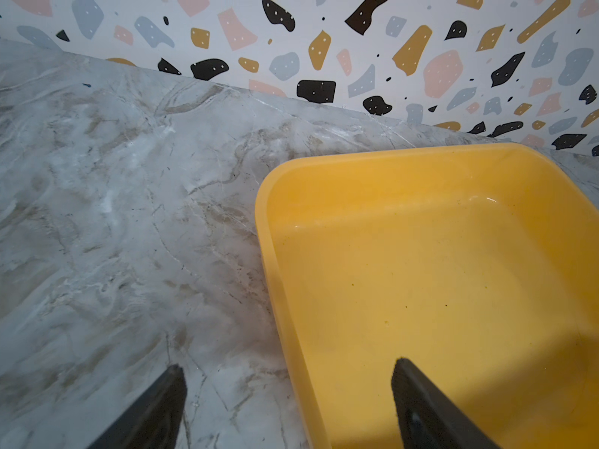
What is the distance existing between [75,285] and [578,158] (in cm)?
73.1

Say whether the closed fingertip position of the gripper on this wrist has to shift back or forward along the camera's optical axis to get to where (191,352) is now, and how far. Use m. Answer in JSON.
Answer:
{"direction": "forward", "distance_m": 0.077}

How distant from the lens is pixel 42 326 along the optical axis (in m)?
0.153

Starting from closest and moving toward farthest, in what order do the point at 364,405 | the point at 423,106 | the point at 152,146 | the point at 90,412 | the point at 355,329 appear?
1. the point at 90,412
2. the point at 364,405
3. the point at 355,329
4. the point at 152,146
5. the point at 423,106

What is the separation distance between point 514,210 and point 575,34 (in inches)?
8.96

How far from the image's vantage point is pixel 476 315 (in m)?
0.246

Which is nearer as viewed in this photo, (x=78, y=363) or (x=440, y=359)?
(x=78, y=363)

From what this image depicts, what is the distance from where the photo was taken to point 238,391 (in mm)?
167

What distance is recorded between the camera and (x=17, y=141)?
0.677 feet

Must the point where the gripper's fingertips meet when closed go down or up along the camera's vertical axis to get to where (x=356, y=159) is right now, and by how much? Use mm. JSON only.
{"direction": "up", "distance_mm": 103}

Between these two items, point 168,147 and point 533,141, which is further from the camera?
point 533,141

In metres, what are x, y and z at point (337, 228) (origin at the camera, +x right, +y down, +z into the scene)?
(0.036, 0.004, 0.247)

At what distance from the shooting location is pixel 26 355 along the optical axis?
0.143 m

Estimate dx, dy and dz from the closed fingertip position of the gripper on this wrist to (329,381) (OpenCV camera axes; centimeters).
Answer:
(2.7, 5.3, 8.8)

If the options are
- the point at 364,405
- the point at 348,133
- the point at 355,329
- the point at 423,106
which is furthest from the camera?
the point at 423,106

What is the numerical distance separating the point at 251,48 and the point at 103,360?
1.060 feet

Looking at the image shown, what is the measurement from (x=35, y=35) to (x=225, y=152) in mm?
241

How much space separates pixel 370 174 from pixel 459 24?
23.4 cm

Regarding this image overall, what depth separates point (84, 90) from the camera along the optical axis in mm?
252

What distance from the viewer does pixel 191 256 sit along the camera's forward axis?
20.2cm

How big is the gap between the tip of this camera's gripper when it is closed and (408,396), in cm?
4.3

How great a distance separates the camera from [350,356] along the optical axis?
0.638ft

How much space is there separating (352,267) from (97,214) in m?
0.220

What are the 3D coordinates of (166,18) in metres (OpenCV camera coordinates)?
(-0.142, -0.206, 0.268)

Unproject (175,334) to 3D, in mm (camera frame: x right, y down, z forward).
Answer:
(-89, 74, 172)

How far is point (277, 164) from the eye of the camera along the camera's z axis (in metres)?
0.276
